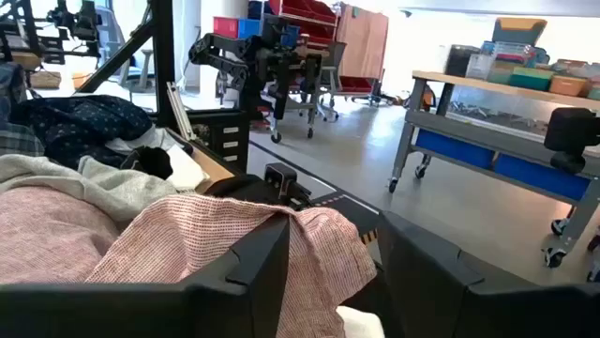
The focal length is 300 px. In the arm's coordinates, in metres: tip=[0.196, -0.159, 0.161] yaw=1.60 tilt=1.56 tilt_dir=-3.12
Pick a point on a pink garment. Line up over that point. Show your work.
Pink garment: at (186, 229)
Going straight down, the gripper lands at: (325, 256)
Gap right in the picture ≈ -0.048 m
Gap up in the picture ≈ -0.010 m (measured parallel to the ground, though from here the point appears above the landing spot)
Picture right, in the arm's axes = (cos(yaw), sin(yaw)) = (cos(1.60), sin(1.60)) = (-0.029, 1.000)
Picture up, in the arm's axes = (-sin(yaw), cos(yaw)) = (-1.000, -0.029)
Move = gap right × picture right + gap up × picture up = -0.048 × (-0.029, 1.000) + (-0.010) × (-1.000, -0.029) = (0.011, -0.048) m
New position = tip + move = (0.196, -0.159) + (0.011, -0.048) = (0.207, -0.207) m
Distance to move = √(0.011² + (-0.048)²) = 0.049 m
Lined up before the move (within 0.02 m)? 0.049 ≥ 0.02, so no
